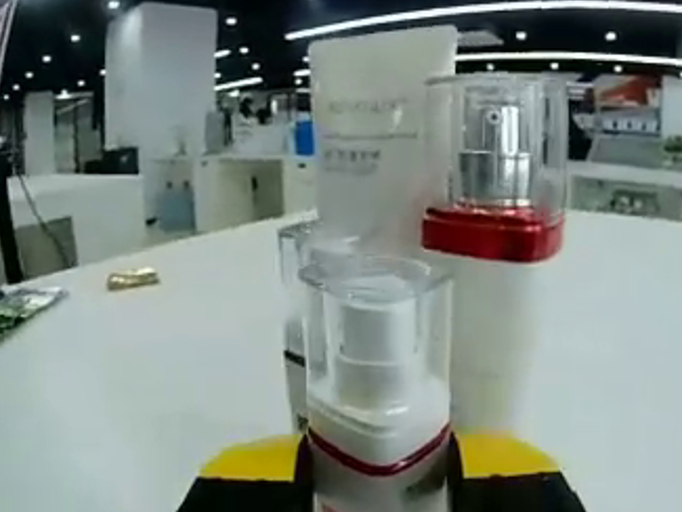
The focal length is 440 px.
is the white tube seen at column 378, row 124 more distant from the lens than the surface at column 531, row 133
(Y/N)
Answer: Y.
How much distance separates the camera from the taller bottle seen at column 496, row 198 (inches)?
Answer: About 4 inches from the camera.
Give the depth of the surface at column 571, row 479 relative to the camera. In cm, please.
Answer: 16 centimeters from the camera.
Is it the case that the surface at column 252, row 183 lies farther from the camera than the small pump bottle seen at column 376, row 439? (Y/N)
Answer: Y.
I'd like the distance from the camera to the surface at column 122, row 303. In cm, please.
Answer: That's 41 centimeters.
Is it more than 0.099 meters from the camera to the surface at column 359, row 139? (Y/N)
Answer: Y.
